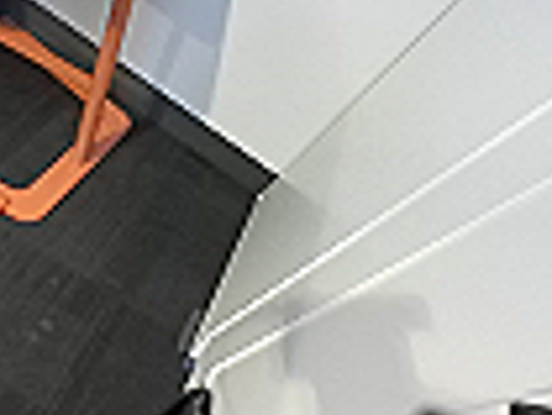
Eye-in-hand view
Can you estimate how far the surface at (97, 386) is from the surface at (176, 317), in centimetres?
about 22.4cm
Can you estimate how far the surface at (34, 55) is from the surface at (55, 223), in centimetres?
about 50.8cm
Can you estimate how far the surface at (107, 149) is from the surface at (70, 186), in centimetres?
about 15.3cm
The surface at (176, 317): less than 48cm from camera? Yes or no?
no
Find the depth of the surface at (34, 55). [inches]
about 47.9in
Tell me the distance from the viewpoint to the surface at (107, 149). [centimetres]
about 117.8cm
